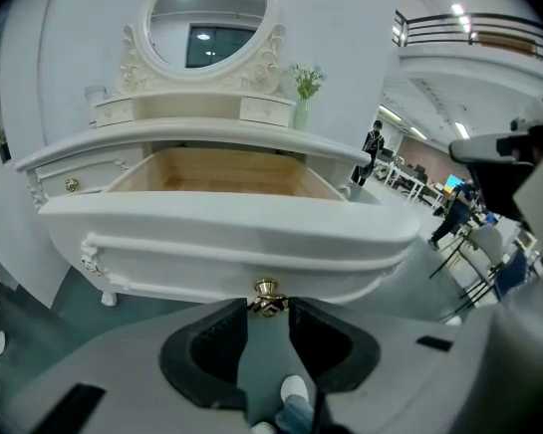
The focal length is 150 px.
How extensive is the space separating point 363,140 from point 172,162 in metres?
0.929

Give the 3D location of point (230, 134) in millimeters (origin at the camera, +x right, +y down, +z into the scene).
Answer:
(-65, -134, 221)

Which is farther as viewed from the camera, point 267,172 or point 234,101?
point 234,101

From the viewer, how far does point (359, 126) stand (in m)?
0.687

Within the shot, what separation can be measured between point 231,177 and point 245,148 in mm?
76

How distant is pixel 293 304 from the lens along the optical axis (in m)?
0.083

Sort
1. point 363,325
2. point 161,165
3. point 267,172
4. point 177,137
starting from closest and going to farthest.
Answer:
point 363,325 → point 177,137 → point 161,165 → point 267,172

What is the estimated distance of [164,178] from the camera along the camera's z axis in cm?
28.0

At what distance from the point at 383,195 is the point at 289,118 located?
404.5 centimetres

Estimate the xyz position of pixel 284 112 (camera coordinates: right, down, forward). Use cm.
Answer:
(4.7, -36.1, 46.1)

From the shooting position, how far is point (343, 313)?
0.066 meters

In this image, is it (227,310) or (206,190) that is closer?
(227,310)

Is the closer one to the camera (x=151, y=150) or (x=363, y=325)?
(x=363, y=325)

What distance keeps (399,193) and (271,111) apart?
18.549 ft

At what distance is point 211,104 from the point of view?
43.5 centimetres

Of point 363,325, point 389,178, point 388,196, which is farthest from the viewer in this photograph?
point 389,178

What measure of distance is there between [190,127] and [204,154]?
0.090 meters

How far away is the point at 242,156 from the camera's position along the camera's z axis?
0.311m

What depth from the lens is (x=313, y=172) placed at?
10.77 inches

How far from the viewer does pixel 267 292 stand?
0.320ft

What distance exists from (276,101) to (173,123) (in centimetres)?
36.9

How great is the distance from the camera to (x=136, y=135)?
0.604ft

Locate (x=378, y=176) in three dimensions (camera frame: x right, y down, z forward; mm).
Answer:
(3938, -1514, 4832)
